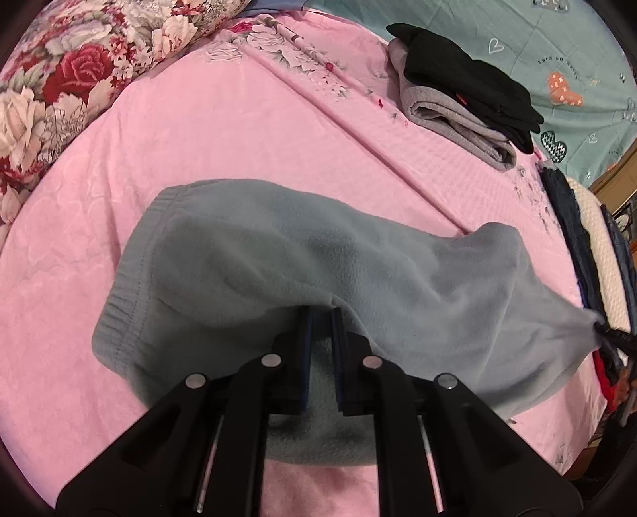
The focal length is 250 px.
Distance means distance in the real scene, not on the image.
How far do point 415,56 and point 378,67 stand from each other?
0.12 m

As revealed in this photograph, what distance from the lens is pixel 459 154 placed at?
281mm

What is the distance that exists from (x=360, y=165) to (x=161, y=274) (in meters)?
0.18

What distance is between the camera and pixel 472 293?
0.16 m

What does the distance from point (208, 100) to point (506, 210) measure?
1.295 ft

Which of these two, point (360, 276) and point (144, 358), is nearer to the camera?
point (144, 358)

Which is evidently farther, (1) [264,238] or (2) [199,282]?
(1) [264,238]

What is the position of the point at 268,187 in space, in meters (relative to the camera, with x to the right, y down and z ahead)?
(-0.029, -0.039, 0.140)

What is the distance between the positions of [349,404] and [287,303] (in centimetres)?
5.8

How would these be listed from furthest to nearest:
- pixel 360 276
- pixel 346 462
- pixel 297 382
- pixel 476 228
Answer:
pixel 476 228, pixel 360 276, pixel 346 462, pixel 297 382

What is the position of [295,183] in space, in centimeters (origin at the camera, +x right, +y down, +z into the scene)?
(-1.6, -5.0, 17.3)

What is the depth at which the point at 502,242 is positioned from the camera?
0.17 m

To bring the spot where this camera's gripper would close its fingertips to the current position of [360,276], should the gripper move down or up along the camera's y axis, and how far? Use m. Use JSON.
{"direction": "up", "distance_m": 0.020}

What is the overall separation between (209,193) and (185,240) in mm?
32

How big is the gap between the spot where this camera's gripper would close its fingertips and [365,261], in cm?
4.6

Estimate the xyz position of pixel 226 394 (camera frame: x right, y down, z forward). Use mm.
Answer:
(-29, 45, 64)

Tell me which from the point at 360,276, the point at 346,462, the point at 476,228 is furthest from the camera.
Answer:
the point at 476,228

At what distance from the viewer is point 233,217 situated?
11.9 cm

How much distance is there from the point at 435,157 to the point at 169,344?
30.5cm

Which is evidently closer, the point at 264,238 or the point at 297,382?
the point at 297,382

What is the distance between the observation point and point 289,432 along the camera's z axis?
0.09 m

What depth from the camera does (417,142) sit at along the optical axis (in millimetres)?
253

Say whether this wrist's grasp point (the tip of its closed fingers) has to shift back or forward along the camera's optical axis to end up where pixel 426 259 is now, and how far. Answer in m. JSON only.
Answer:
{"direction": "forward", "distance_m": 0.040}

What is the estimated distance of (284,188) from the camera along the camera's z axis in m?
0.15

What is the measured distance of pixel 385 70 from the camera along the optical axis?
1.039 feet

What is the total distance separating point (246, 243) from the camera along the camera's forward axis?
0.12 meters

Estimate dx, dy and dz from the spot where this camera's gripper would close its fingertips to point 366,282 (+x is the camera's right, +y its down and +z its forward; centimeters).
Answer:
(2.9, -1.7, 1.4)
